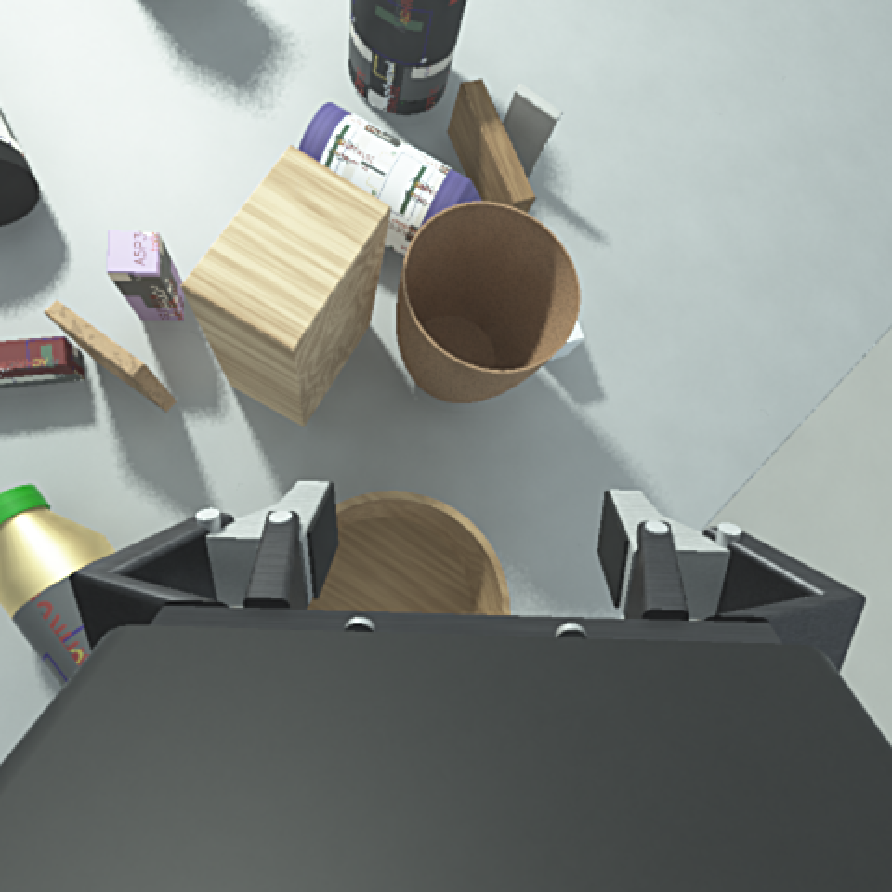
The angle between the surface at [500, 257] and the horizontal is 85 deg.
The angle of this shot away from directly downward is 16 deg.
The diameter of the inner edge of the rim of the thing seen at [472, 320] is 9 cm.
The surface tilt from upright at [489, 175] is 1 deg.
